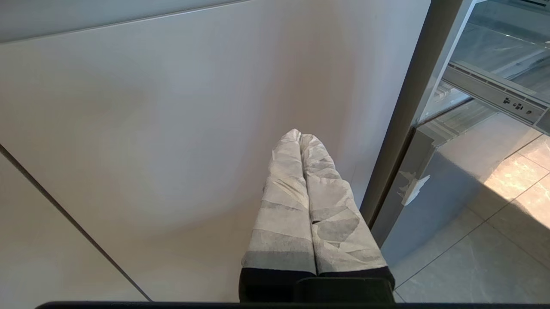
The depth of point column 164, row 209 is 15.2 in.
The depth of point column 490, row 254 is 48.4 in.
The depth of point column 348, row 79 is 16.4 in.
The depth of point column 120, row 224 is 14.2 in.
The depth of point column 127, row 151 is 11.8 in.
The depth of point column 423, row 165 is 23.0 in.
